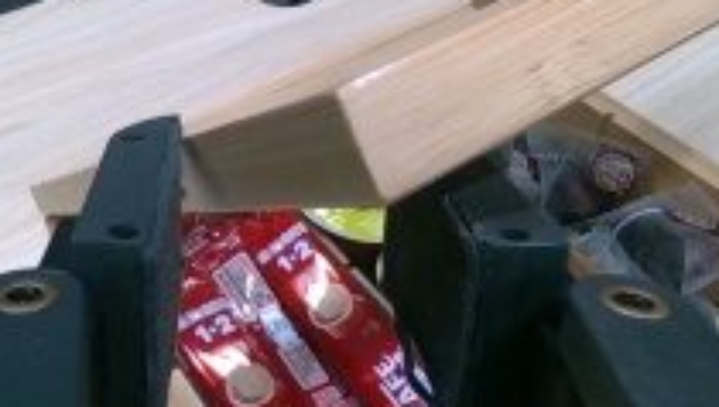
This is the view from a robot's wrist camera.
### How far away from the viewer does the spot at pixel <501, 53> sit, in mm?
85 millimeters.

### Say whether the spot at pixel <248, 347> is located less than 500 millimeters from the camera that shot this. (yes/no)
Yes.

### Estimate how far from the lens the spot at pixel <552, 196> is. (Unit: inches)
13 inches.

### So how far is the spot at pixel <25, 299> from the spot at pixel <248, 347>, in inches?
7 inches.

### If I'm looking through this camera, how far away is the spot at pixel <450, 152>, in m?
0.08 meters.

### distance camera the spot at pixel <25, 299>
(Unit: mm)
67 millimeters.

